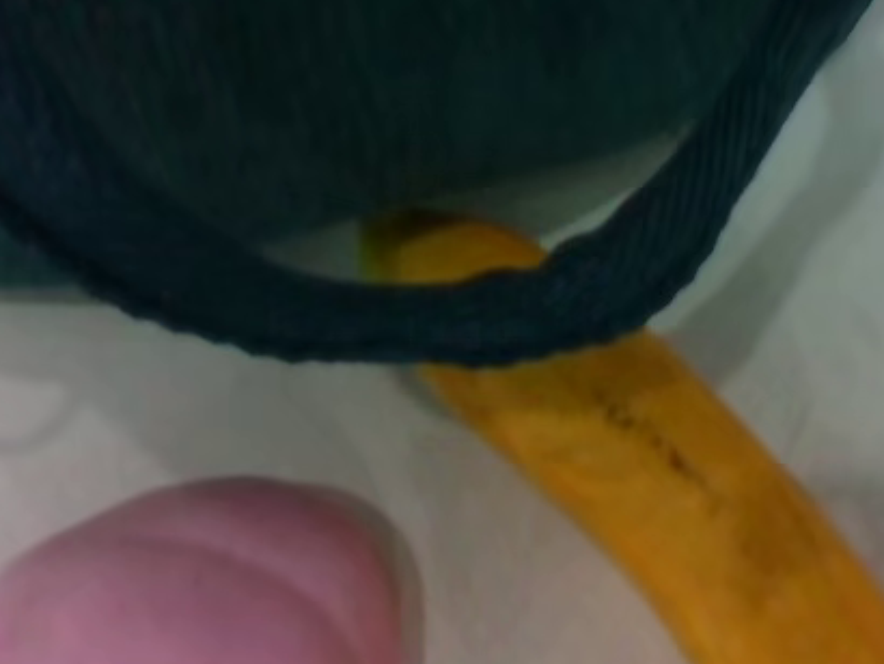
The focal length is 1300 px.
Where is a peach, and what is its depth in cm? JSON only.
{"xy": [197, 576], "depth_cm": 20.8}
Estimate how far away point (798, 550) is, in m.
0.218
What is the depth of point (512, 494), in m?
0.257
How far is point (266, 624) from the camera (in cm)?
20.5
